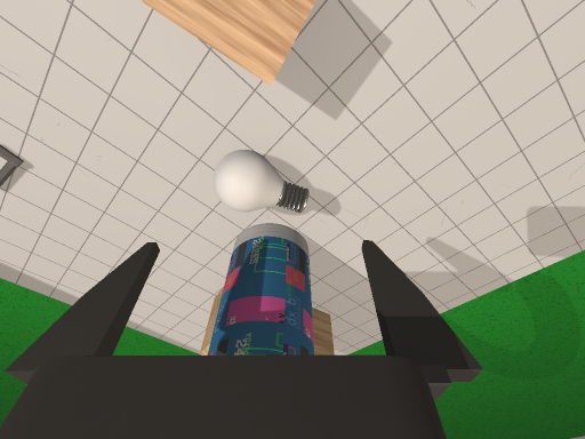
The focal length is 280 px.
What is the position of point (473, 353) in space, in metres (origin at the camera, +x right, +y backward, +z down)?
(1.157, -1.807, 0.858)

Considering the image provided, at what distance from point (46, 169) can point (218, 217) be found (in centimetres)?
11.6

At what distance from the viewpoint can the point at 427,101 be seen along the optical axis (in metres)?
0.159

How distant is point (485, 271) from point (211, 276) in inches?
9.51

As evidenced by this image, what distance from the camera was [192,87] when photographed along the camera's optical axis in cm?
15.5

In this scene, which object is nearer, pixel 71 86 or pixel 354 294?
pixel 71 86

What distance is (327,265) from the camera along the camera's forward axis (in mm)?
245

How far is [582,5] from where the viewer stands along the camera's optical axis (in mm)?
131

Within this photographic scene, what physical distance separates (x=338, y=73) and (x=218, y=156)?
8.6cm

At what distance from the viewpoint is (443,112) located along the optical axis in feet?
0.533

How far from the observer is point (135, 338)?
5.672 feet

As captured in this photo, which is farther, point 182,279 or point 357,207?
point 182,279

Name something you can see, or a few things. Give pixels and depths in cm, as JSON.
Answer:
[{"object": "hex key", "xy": [8, 165], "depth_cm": 18.1}, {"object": "bulb", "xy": [255, 184], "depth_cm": 15.5}, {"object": "bottle", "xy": [266, 296], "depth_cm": 16.4}]

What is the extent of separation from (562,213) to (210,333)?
28.3cm

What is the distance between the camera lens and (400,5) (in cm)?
13.2

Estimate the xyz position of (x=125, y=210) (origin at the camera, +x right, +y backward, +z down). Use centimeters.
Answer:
(-12.4, -20.9, -0.6)

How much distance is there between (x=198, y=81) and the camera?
0.153 meters

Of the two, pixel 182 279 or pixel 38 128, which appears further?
pixel 182 279
